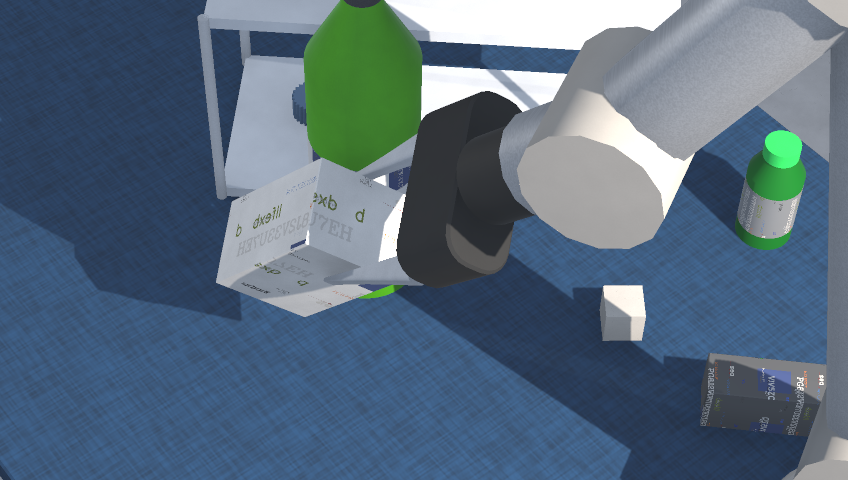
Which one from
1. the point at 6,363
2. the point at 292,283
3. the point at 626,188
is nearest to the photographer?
the point at 626,188

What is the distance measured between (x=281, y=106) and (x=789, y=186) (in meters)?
0.454

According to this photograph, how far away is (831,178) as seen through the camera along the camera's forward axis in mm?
1039

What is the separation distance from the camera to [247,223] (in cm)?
133.5

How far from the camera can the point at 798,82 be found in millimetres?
2576

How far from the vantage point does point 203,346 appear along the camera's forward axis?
1.445 meters

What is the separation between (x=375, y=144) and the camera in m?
1.340

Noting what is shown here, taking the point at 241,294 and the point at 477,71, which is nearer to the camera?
the point at 241,294

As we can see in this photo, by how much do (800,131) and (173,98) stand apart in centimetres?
116.5

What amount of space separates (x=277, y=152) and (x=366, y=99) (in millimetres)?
282

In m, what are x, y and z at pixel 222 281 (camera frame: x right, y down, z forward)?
(-0.150, 0.031, 1.340)

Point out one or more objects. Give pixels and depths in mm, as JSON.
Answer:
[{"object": "box", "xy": [309, 237], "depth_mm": 1254}]

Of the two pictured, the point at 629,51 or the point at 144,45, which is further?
the point at 144,45

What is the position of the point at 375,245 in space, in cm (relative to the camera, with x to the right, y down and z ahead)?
(-3.5, 0.4, 128.8)

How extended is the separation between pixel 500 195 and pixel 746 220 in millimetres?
445

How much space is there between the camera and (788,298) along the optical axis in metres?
1.486

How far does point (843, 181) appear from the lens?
1024 millimetres

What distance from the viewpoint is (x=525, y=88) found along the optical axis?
5.329ft
